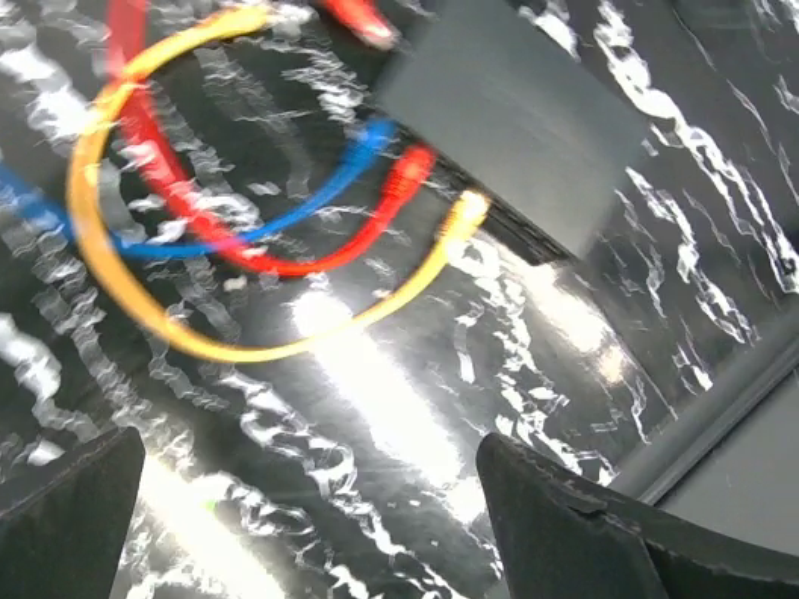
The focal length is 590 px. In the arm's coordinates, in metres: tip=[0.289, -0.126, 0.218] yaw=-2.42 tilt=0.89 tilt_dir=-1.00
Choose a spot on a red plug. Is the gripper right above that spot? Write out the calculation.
Red plug: pixel (380, 34)
Going straight down, the gripper lands at: (249, 402)
Error right in the image ≈ 0.076 m
Error up in the image ≈ 0.225 m
Image right, in the arm's axes = (cos(yaw), sin(yaw)) = (cos(-2.42), sin(-2.42)) = (-0.751, -0.661)
Image up, in the arm's axes = (-sin(yaw), cos(yaw)) = (0.661, -0.751)
Move = error right · image right + error up · image up = 0.076 · (-0.751, -0.661) + 0.225 · (0.661, -0.751) = (0.092, -0.219) m
Goal = tip + move = (0.289, -0.126) + (0.092, -0.219) = (0.381, -0.345) m
Distance to move = √(0.092² + (-0.219)²) = 0.238 m
Lined up (within 0.02 m)? 0.238 ≥ 0.02, so no
